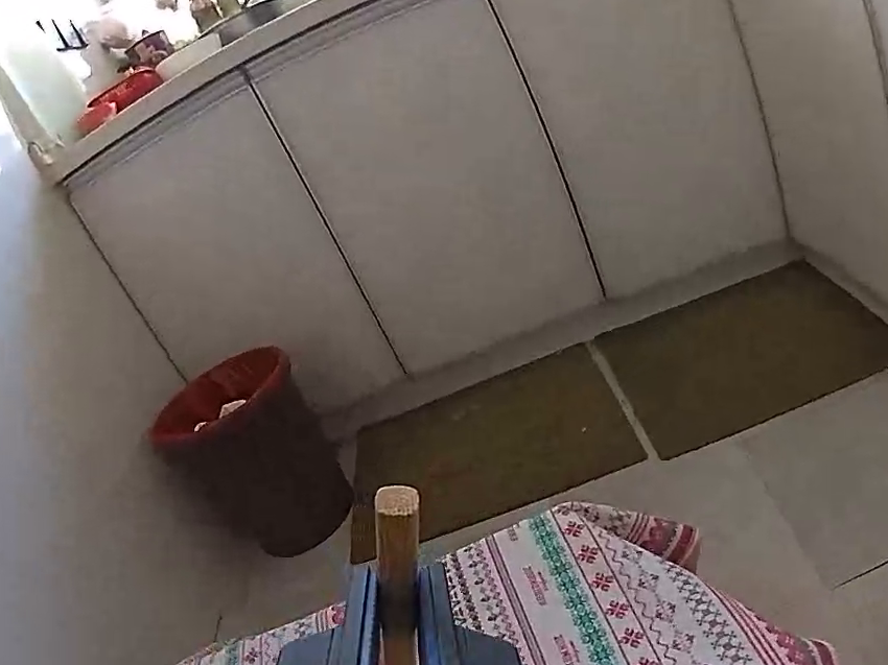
From the image, estimate how long the red-rimmed waste bin really is.
36 cm
Give me the width of the red-rimmed waste bin, please.
23 cm
